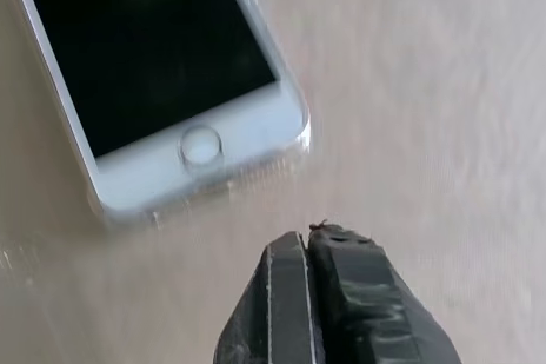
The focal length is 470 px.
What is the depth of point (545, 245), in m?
0.125
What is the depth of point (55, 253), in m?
0.118
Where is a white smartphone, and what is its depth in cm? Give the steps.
Position in the image: (177, 91)
Edges: (50, 78), (253, 1)
Apparent size = sqrt((253 - 50)**2 + (78 - 1)**2) = 217 px
Actual size ~ 5.6 cm
Distance = focal length * actual size / apparent size = 470 * 5.6 / 217 = 12.1 cm
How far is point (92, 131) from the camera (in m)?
0.115
